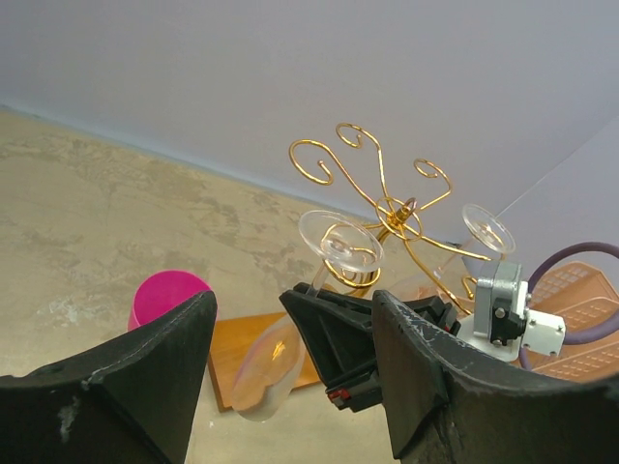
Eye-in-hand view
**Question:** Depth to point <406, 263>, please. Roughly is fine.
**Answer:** around 91 cm

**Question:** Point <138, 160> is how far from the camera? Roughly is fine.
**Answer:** around 69 cm

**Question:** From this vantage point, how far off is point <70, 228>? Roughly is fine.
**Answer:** around 54 cm

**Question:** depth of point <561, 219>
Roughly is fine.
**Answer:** around 88 cm

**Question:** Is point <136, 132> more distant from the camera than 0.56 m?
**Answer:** yep

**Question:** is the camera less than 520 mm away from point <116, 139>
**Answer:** nope

